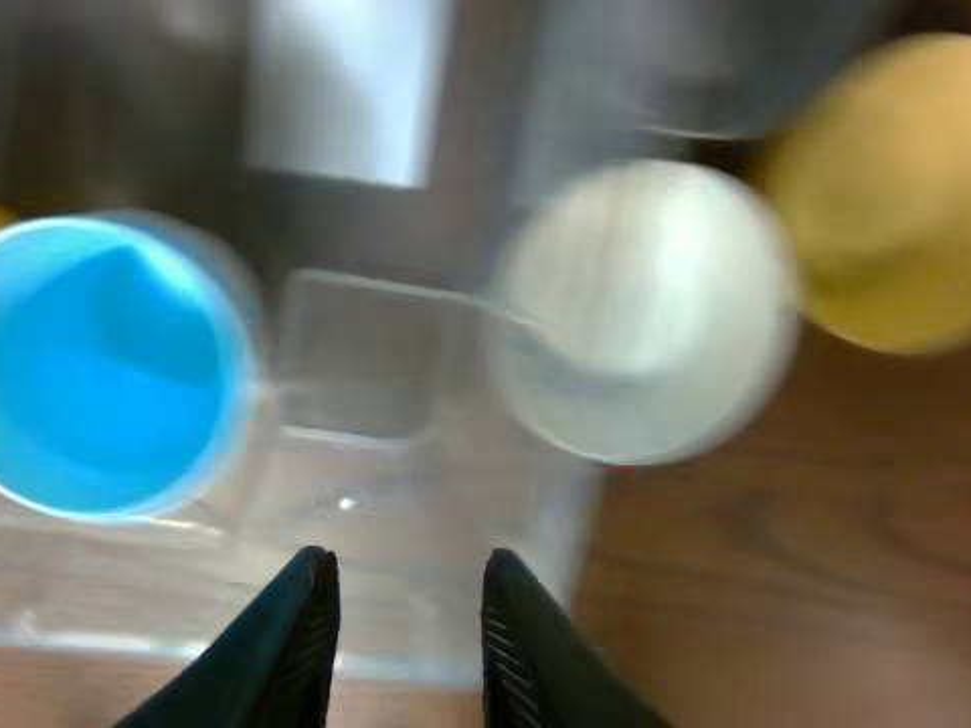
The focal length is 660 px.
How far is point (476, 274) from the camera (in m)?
0.29
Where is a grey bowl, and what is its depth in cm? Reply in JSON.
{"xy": [713, 63], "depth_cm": 28.1}
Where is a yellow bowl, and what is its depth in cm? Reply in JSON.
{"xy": [915, 193], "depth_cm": 30.2}
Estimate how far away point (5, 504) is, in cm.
30.2
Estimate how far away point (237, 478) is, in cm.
30.8
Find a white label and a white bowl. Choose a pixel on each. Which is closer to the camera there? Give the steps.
White label: pixel (338, 92), depth ≈ 27.0 cm
White bowl: pixel (642, 304), depth ≈ 30.2 cm
Compare the depths: 27.0 < 30.2
Closer to the camera: white label
